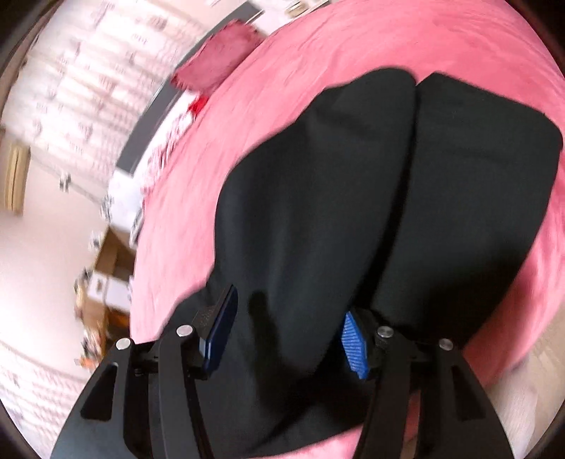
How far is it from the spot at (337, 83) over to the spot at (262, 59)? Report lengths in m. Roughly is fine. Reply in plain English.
Estimated: 0.67 meters.

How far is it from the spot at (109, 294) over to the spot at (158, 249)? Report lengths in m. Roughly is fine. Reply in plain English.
Estimated: 1.34 meters.

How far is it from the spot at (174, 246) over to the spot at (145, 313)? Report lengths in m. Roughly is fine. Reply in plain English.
Estimated: 0.20 meters.

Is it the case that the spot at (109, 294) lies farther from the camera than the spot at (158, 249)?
yes

